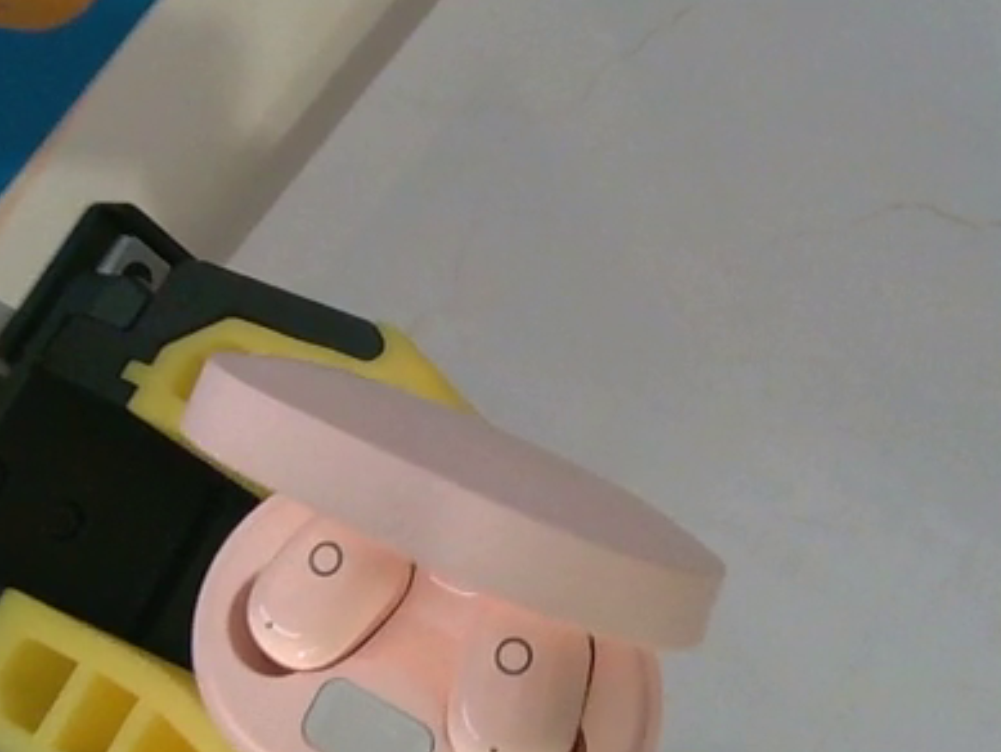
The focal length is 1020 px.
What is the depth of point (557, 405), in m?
0.539
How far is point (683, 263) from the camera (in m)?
0.536
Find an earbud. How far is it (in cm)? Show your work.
Location: (330, 585)
Edges: (276, 554), (366, 635)
Apparent size = √((366 - 276)² + (635 - 554)²) = 121 px
Actual size ≈ 1.4 cm
Depth = focal length · actual size / apparent size = 1020 · 1.4 / 121 = 11.8 cm
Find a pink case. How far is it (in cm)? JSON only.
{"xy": [490, 513], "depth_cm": 8.6}
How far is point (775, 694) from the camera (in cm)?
42.6
